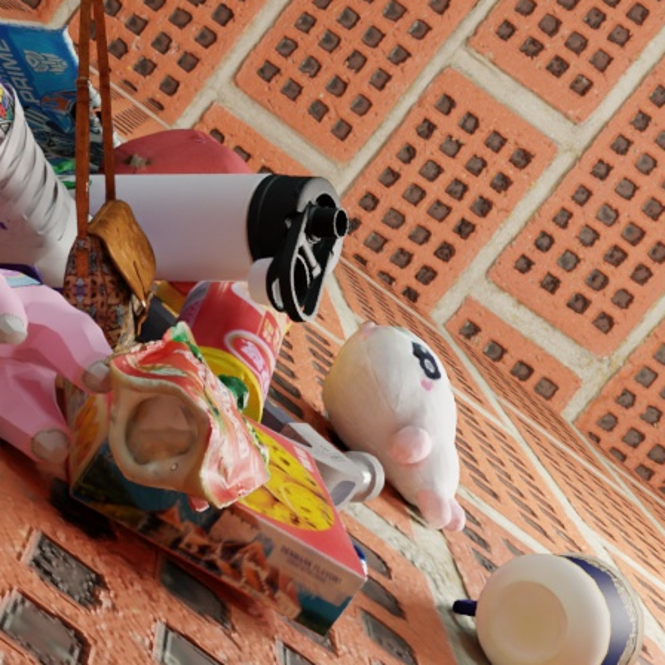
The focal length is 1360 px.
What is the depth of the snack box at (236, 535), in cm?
68.0
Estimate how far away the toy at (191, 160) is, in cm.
100.0
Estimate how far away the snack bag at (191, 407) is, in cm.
62.2
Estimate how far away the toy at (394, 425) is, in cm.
109.0
